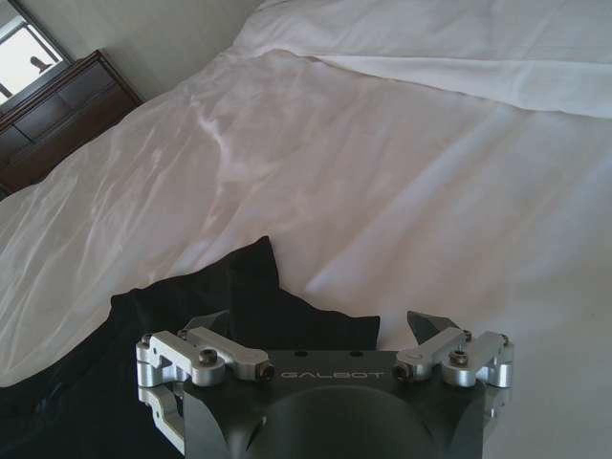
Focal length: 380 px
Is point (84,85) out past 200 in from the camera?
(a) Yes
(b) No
b
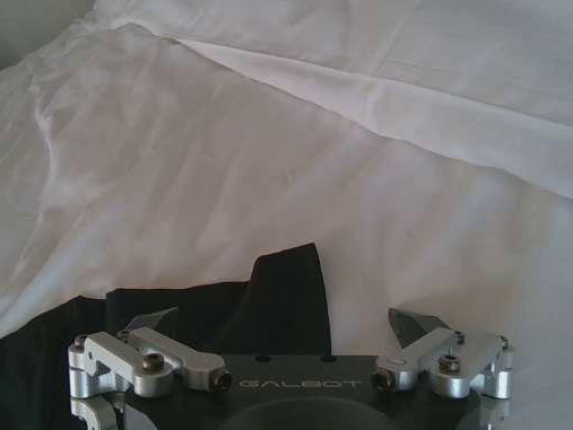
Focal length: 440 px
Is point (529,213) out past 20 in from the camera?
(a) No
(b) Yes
a
